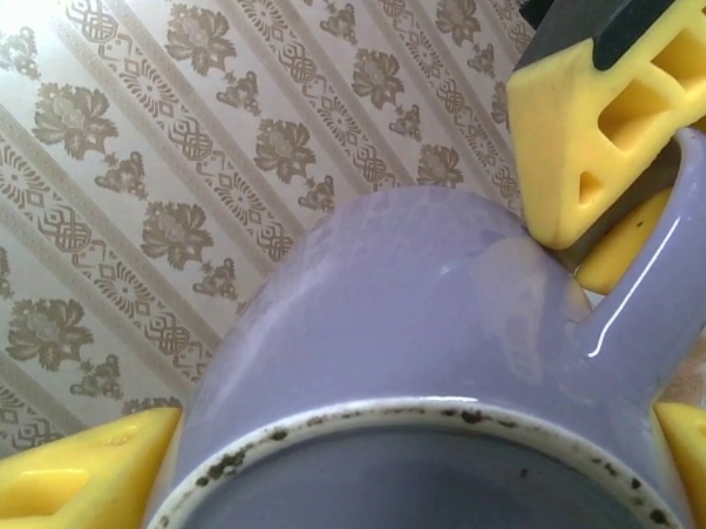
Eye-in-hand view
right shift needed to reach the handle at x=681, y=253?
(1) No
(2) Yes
2

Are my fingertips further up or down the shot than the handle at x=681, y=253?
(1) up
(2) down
2

